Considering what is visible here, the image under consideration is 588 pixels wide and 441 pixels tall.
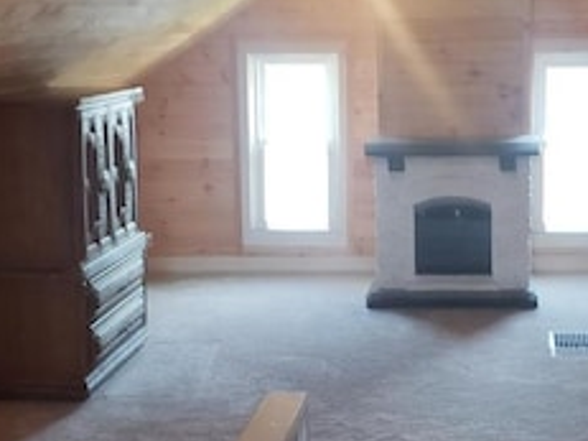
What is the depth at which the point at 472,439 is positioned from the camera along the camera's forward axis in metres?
5.12

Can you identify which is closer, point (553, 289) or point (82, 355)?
point (82, 355)

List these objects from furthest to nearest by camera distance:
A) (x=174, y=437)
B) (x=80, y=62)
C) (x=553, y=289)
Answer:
(x=553, y=289)
(x=80, y=62)
(x=174, y=437)

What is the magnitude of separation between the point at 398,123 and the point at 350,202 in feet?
3.91

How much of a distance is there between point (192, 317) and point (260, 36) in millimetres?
2129

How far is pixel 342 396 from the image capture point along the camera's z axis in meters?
5.78

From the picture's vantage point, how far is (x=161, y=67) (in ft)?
28.1

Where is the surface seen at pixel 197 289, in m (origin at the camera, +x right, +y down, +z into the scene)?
(-0.63, 0.45, 8.26)

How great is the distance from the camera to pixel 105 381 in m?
6.11

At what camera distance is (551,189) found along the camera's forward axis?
8529 millimetres

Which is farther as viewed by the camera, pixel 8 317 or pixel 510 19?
pixel 510 19

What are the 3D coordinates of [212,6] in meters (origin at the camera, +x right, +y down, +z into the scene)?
(-0.49, -1.30, 7.56)

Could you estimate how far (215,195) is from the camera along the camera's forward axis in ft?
28.6

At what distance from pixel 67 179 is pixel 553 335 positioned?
2765mm

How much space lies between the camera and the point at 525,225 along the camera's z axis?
7.44 m

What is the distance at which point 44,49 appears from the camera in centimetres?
556

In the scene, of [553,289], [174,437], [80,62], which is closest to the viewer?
[174,437]

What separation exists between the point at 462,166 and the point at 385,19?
1004 millimetres

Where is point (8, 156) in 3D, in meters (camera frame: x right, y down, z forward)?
(-1.30, -0.30, 5.86)

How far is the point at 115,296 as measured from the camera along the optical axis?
628cm

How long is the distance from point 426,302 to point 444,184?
72 centimetres

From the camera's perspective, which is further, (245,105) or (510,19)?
(245,105)

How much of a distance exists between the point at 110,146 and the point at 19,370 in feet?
3.91
